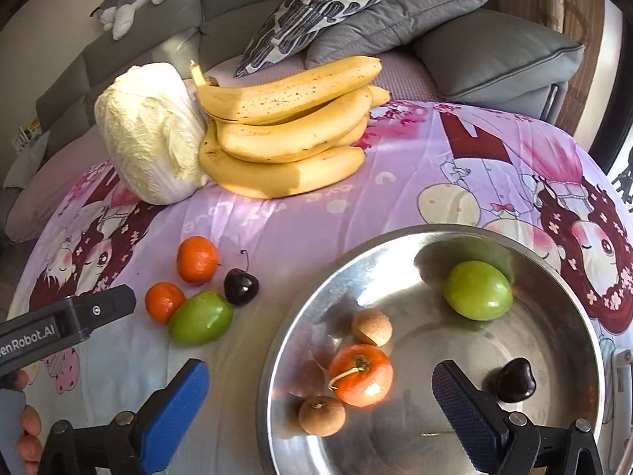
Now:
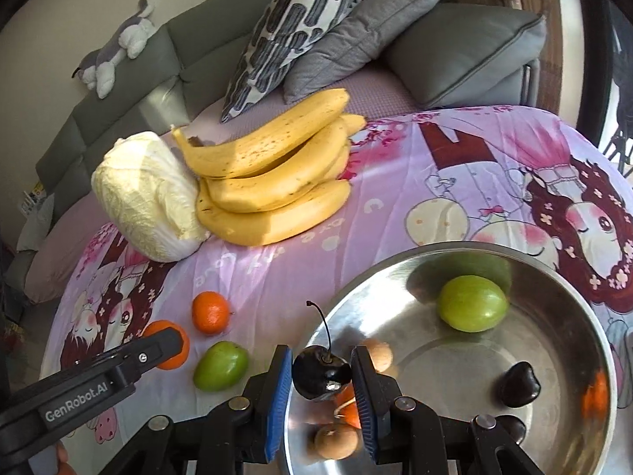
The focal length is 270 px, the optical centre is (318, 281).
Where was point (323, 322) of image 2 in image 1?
[324, 284]
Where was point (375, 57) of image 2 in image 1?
[405, 43]
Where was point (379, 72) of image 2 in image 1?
[406, 57]
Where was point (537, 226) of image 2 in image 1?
[544, 232]
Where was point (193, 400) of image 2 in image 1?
[164, 353]
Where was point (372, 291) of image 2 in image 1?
[380, 260]
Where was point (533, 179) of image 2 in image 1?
[545, 189]
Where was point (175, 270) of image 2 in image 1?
[164, 214]
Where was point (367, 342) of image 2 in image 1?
[368, 312]
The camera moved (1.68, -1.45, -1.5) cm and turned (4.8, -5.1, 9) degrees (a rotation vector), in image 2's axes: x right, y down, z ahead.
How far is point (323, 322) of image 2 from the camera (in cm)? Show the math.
Same point in image 1: (324, 284)
Lens distortion: small
Without the rotation = (324, 284) rotated by (-4.8, 5.1, -9) degrees = (350, 304)
Disparity in x = 350 - 323 = 27 px
Pixels from centre = 350 - 318 = 32 px
Depth = (focal length · move right - pixels from centre · move ahead) / disparity = (270 · 1.68 - 32 · (-1.5)) / 27 = (453.6 - (-48)) / 27 = 501.6 / 27 = 18.6 cm
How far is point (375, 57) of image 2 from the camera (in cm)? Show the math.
Same point in image 1: (405, 43)
Lens distortion: too large to triangulate
Estimated depth ≈ 40.3 cm
